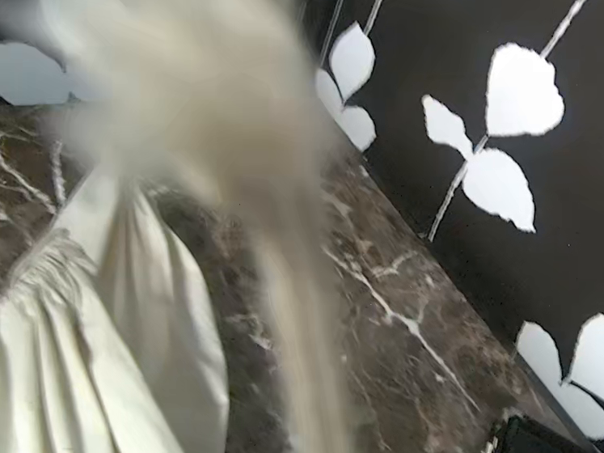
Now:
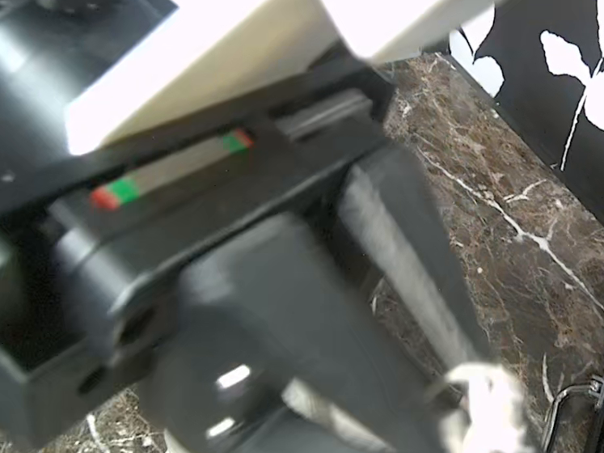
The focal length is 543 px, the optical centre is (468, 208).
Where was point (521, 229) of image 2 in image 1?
[389, 309]
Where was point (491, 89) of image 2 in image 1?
[360, 143]
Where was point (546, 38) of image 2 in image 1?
[428, 103]
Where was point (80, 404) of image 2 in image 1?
moved
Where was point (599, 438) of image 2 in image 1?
out of view
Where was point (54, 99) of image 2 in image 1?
out of view
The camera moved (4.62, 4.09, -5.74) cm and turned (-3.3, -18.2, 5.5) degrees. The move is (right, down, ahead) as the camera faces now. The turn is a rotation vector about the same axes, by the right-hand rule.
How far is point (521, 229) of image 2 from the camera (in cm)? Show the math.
Match in image 1: (389, 309)
Lens distortion: small, but non-square pixels can throw off triangulation
Depth: about 61.0 cm
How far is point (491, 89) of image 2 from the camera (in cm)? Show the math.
Match in image 1: (360, 143)
Lens distortion: small, but non-square pixels can throw off triangulation
Depth: about 80.7 cm
